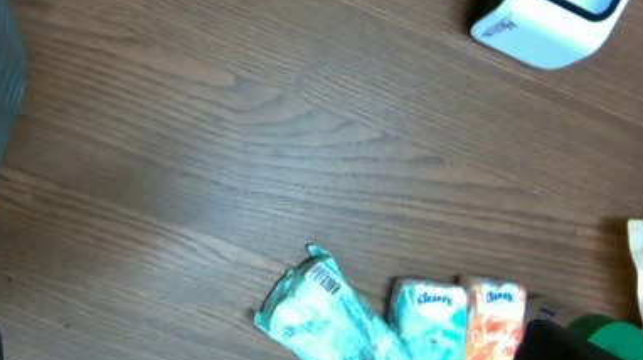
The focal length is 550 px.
> After rotating the photo 90 degrees clockwise, is the teal packet at 315,315 lower or higher than the green lid?
higher
> A bar sliding in from the right side of the image would reach which one last, the green lid or the barcode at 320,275?
the barcode
> Would tapping the snack bag at 495,298 from the left move it closer to the middle of the image?
no
> If this photo were flipped upside down, would the barcode appear above the green lid?
no
> If the hand sits mid-frame, which side of it, right or left, has more room to spare because of the snack bag at 495,298?
left
